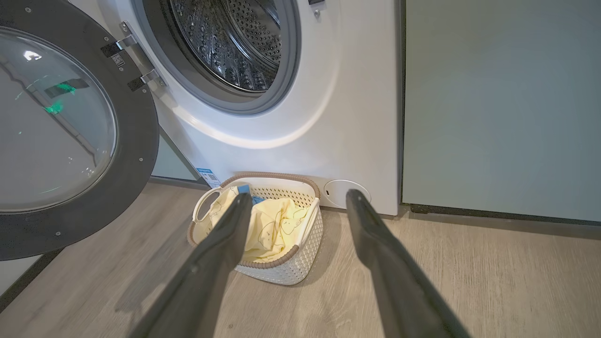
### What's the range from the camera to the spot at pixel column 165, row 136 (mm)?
Roughly 670 millimetres.

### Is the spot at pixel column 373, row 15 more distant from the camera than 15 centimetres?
yep

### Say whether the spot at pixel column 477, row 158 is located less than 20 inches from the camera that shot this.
yep

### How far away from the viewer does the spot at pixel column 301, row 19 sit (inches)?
It's roughly 12.7 inches from the lens.

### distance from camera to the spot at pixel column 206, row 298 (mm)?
About 63 millimetres.

